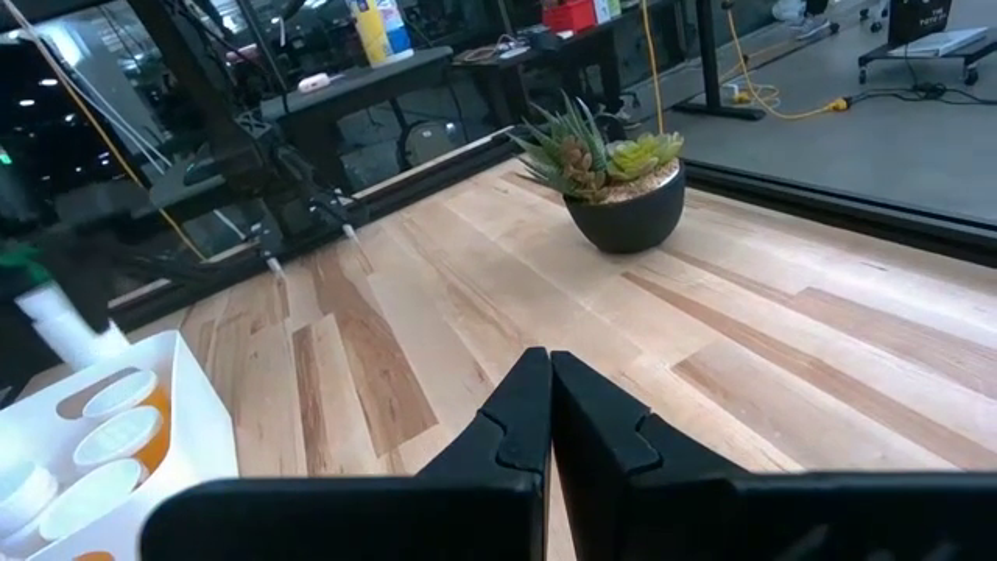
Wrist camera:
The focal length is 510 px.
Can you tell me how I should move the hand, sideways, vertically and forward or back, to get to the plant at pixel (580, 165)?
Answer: Right by 0.047 m; up by 0.002 m; forward by 0.309 m.
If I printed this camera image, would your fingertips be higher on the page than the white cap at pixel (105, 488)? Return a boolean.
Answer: True.
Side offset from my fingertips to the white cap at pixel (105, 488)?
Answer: Left by 0.216 m.
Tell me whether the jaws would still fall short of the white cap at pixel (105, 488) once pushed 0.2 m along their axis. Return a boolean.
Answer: False
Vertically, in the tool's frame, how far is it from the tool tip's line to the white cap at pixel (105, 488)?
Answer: Down by 0.133 m.
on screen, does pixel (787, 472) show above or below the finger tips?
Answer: Below.
